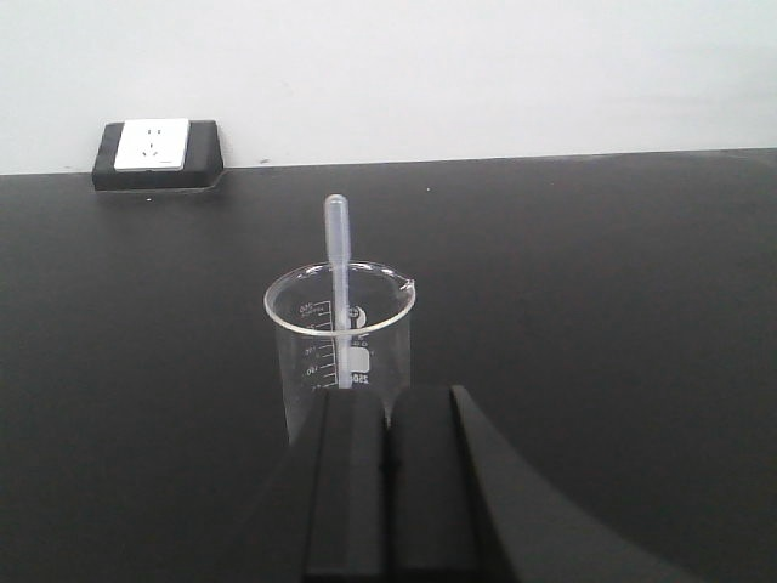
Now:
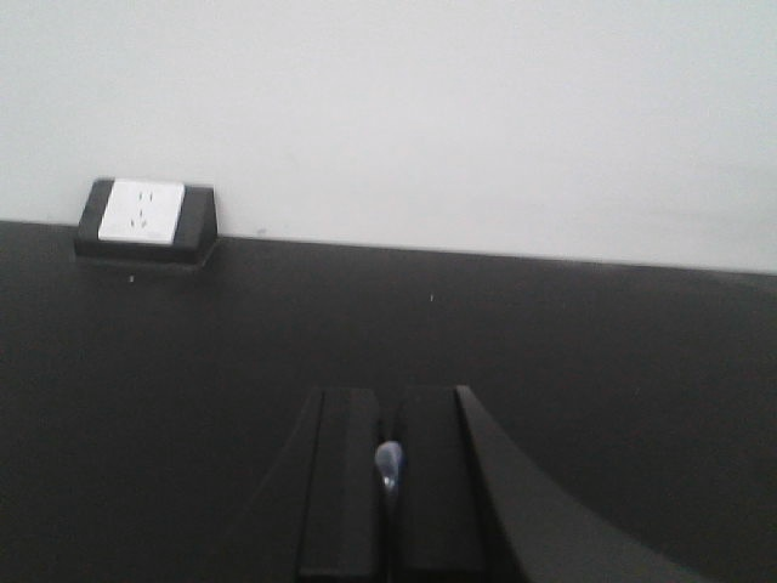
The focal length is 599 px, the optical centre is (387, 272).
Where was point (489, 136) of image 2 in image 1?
[466, 41]
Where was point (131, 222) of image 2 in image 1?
[143, 153]
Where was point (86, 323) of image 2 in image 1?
[112, 228]
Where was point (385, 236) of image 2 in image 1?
[380, 152]
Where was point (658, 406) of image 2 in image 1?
[643, 235]
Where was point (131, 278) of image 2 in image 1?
[149, 199]
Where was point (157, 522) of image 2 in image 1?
[195, 331]
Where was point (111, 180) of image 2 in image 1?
[121, 122]
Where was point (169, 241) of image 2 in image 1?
[179, 166]
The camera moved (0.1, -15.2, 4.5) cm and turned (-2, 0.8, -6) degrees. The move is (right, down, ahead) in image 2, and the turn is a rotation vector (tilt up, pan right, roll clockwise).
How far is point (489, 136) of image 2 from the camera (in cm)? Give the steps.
Same point in image 1: (466, 41)
Lens distortion: small
Without the rotation = (466, 41) rotated by (2, -0.8, 6) degrees = (484, 26)
Parallax in y = 26 − 136 = -110 px
Pixels from centre = 26 − 272 = -246 px
Depth = (focal length × move down − pixels from centre × move ahead) / parallax = (599 × (-15.2) − (-246) × 4.5) / (-110) = (-9104.8 − (-1107)) / (-110) = -7997.8 / (-110) = 72.7 cm
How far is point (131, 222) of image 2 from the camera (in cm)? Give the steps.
Same point in image 1: (143, 153)
Lens distortion: small
Without the rotation = (143, 153) rotated by (2, -0.8, 6) degrees = (146, 105)
Parallax in y = 105 − 222 = -117 px
Pixels from centre = 105 − 272 = -167 px
Depth = (focal length × move down − pixels from centre × move ahead) / parallax = (599 × (-15.2) − (-167) × 4.5) / (-117) = (-9104.8 − (-751.5)) / (-117) = -8353.3 / (-117) = 71.4 cm
